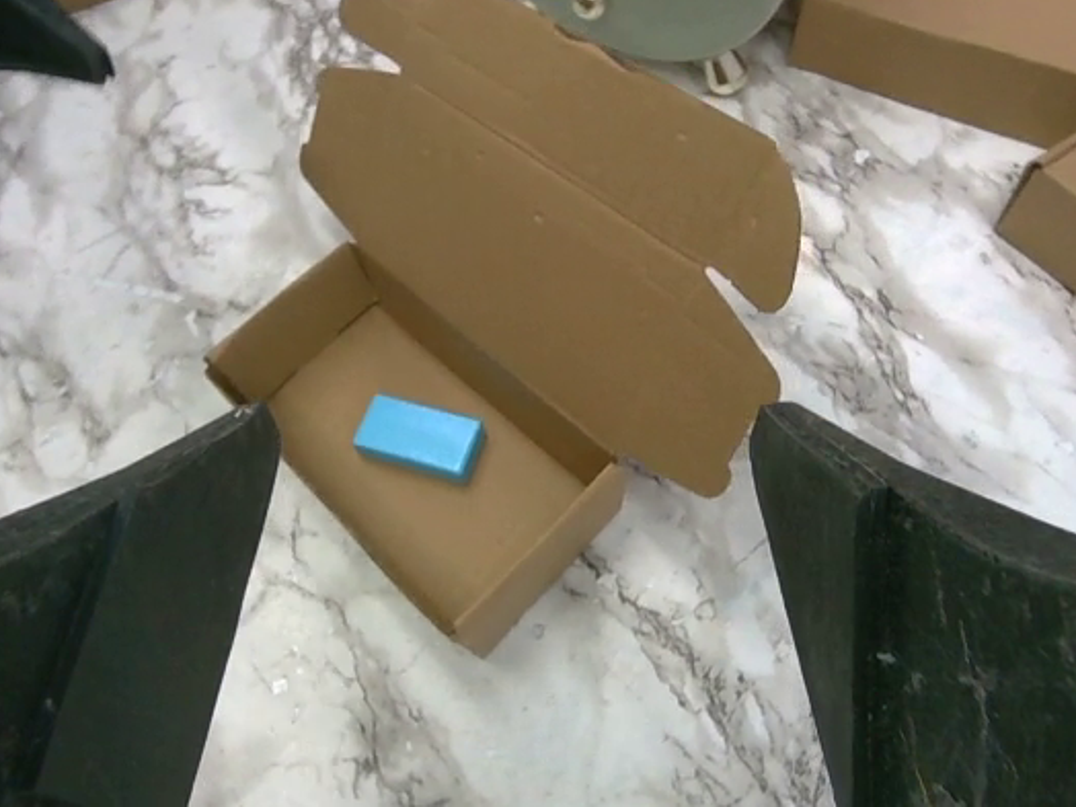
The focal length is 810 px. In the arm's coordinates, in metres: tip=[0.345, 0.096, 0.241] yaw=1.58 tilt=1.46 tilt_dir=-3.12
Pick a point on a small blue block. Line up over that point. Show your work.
Small blue block: pixel (438, 442)
Going straight down, the gripper lands at: (586, 658)
Gap right in the picture ≈ -0.065 m
Gap up in the picture ≈ 0.095 m
Picture right, in the arm's axes = (cos(yaw), sin(yaw)) = (cos(1.58), sin(1.58)) = (-0.009, 1.000)
Picture up, in the arm's axes = (-sin(yaw), cos(yaw)) = (-1.000, -0.009)
Move = gap right · picture right + gap up · picture up = -0.065 · (-0.009, 1.000) + 0.095 · (-1.000, -0.009) = (-0.094, -0.066) m
New position = tip + move = (0.345, 0.096) + (-0.094, -0.066) = (0.251, 0.030) m
Length of the move = √((-0.094)² + (-0.066)²) = 0.115 m
Already lined up (within 0.02 m)? 0.115 ≥ 0.02, so no
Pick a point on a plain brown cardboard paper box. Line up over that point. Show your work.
Plain brown cardboard paper box: pixel (539, 200)
Going straight down, the gripper lands at: (586, 658)
Gap right in the picture ≈ -0.007 m
Gap up in the picture ≈ 0.153 m
Picture right, in the arm's axes = (cos(yaw), sin(yaw)) = (cos(1.58), sin(1.58)) = (-0.009, 1.000)
Picture up, in the arm's axes = (-sin(yaw), cos(yaw)) = (-1.000, -0.009)
Move = gap right · picture right + gap up · picture up = -0.007 · (-0.009, 1.000) + 0.153 · (-1.000, -0.009) = (-0.153, -0.008) m
New position = tip + move = (0.345, 0.096) + (-0.153, -0.008) = (0.192, 0.088) m
Length of the move = √((-0.153)² + (-0.008)²) = 0.153 m
Already lined up (within 0.02 m)? 0.153 ≥ 0.02, so no
